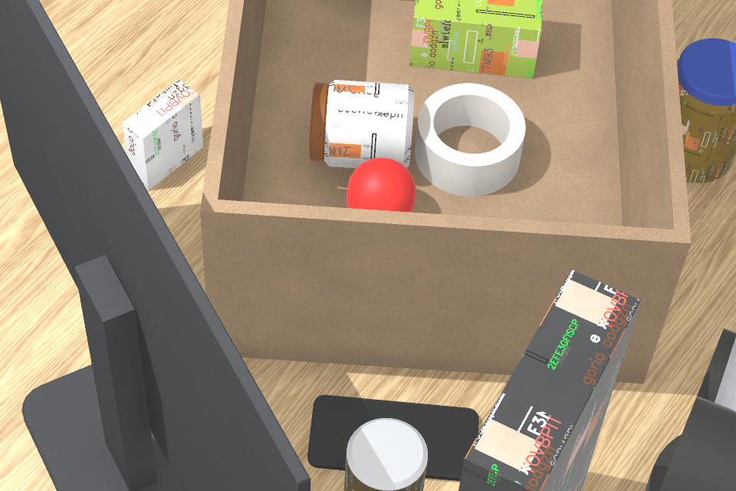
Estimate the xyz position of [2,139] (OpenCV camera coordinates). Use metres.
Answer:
(-0.367, -0.107, 1.662)

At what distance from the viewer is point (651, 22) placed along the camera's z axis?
153.4 cm

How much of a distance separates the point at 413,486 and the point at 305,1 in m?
0.655

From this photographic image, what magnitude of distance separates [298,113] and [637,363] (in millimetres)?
443

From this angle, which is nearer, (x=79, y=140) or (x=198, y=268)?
(x=79, y=140)

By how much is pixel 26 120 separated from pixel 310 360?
34.8cm

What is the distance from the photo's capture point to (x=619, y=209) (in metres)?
1.638

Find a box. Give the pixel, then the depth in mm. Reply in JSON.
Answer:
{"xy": [478, 35], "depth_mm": 1690}

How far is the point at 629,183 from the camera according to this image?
1602 mm

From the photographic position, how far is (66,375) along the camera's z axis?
1492mm

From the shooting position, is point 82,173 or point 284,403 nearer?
point 82,173

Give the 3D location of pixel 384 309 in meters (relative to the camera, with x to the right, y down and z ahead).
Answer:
(0.014, 0.056, 1.447)

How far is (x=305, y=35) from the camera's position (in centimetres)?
175.7

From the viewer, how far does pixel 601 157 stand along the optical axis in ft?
5.498

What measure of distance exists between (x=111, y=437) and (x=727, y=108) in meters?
0.652

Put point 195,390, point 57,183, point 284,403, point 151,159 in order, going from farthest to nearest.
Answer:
point 151,159, point 284,403, point 57,183, point 195,390

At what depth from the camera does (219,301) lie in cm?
144.9

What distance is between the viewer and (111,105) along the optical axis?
1693mm
